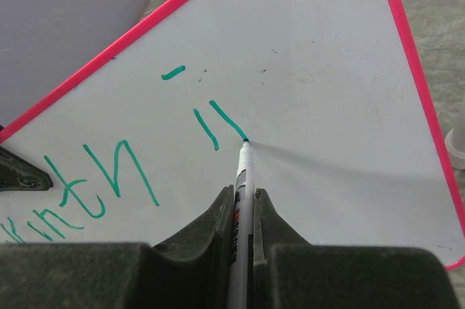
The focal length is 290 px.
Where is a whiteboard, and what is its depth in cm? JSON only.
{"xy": [305, 68], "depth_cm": 16.0}
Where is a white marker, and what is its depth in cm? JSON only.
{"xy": [237, 299], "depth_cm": 8.0}
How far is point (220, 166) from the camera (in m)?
0.20
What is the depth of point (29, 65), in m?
0.58
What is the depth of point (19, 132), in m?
0.19
